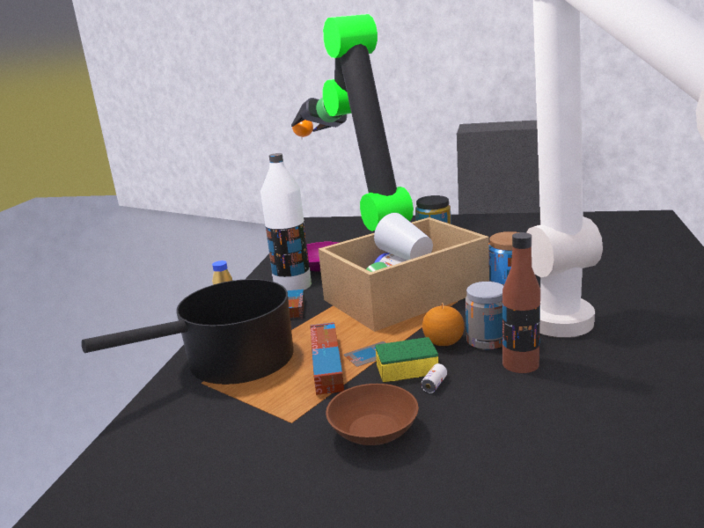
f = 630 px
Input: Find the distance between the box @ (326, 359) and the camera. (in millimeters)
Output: The camera is 1072 millimetres from the box @ (326, 359).
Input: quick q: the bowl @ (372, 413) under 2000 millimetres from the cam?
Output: yes
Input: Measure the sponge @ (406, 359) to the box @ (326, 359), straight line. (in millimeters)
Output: Looks like 137 millimetres.
